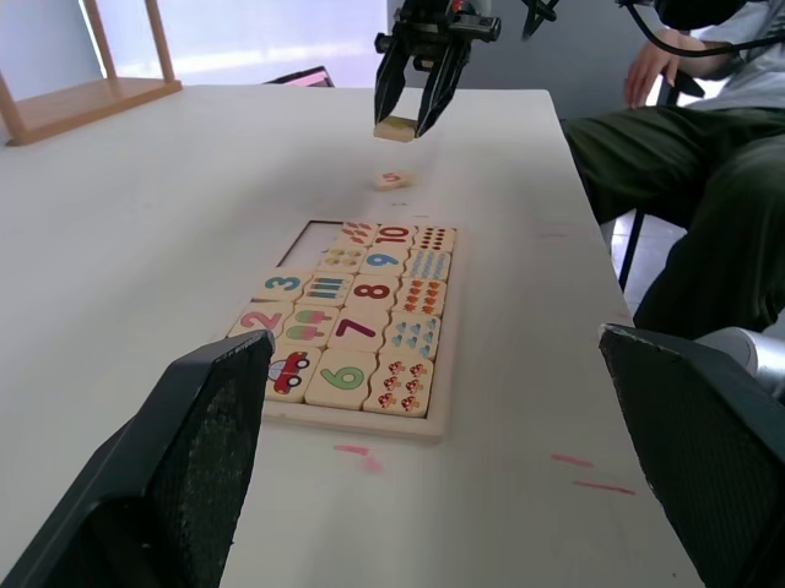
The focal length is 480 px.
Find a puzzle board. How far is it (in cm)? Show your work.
Position in the image: (361, 321)
Edges: (243, 311), (457, 335)
Size in the image = √((457 − 243)² + (335 − 311)²) = 215 px
Real size ≈ 12.1 cm
Distance = focal length × real size ÷ size in the image = 480 × 12.1 ÷ 215 = 27.0 cm
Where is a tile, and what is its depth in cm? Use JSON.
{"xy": [292, 364], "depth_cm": 23.7}
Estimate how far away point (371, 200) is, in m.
0.411
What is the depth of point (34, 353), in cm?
24.9
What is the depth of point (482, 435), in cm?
20.3
